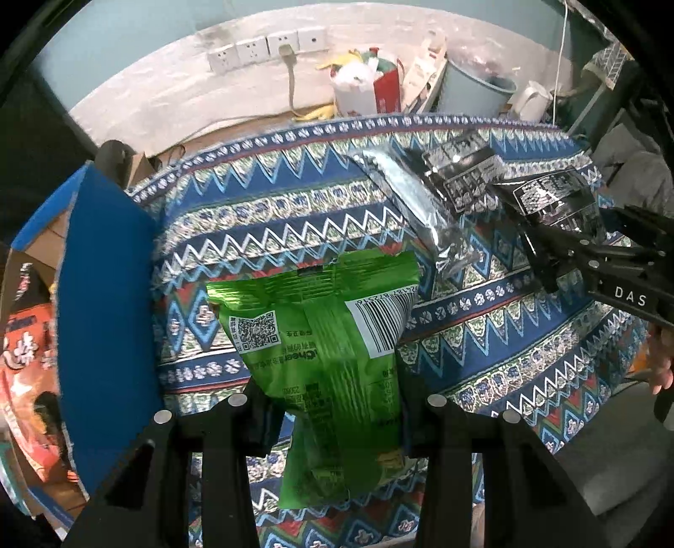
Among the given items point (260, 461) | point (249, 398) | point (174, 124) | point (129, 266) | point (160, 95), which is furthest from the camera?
point (174, 124)

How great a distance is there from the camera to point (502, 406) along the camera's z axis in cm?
17.2

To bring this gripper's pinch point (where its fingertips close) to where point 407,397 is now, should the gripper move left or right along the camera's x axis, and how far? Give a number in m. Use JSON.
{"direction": "right", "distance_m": 0.025}

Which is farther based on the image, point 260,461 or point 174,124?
point 174,124

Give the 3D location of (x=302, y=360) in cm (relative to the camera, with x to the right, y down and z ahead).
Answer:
(-1.0, 2.4, 8.0)

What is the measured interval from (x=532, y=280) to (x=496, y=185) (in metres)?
0.131

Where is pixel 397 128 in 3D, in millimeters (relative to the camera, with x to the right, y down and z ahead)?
(69, -170, 241)

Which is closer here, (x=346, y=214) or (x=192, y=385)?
(x=192, y=385)

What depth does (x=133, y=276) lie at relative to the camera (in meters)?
0.176

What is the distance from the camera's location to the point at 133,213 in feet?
0.605

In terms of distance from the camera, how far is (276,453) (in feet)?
0.515

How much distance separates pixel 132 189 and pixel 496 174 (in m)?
0.410

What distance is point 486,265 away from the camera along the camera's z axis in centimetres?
22.2

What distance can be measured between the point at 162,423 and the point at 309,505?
72 mm

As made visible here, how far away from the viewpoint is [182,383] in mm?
171

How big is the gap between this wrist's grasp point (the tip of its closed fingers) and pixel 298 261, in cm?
10.0

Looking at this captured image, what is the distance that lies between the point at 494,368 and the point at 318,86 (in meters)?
0.866

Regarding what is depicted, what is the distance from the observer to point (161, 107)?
52.6cm

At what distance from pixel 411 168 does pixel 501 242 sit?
122mm

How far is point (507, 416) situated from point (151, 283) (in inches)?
10.84

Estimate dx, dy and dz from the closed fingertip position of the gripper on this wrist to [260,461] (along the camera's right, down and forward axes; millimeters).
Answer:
(-55, 96, 21)

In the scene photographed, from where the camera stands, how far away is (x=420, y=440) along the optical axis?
65 millimetres

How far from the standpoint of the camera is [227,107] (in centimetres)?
63.6

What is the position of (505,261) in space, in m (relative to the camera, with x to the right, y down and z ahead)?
(0.174, -0.023, 0.223)

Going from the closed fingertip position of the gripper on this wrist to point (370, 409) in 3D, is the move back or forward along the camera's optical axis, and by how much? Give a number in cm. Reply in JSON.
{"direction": "back", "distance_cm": 5.0}

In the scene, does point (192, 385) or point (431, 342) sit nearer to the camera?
point (192, 385)

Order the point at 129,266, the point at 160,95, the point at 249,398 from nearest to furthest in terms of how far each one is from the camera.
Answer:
the point at 249,398, the point at 129,266, the point at 160,95
